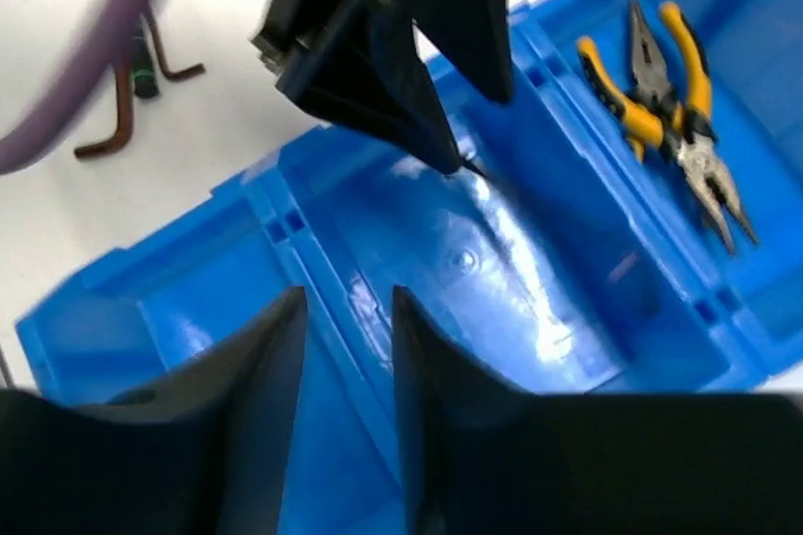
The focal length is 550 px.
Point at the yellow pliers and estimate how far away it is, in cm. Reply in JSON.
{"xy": [658, 122], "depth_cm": 33.8}
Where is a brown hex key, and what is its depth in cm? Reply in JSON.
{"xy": [118, 140], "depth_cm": 41.9}
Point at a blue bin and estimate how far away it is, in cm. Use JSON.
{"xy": [581, 278], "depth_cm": 35.0}
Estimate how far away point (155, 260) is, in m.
0.359
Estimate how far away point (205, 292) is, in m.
0.391
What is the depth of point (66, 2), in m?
0.459
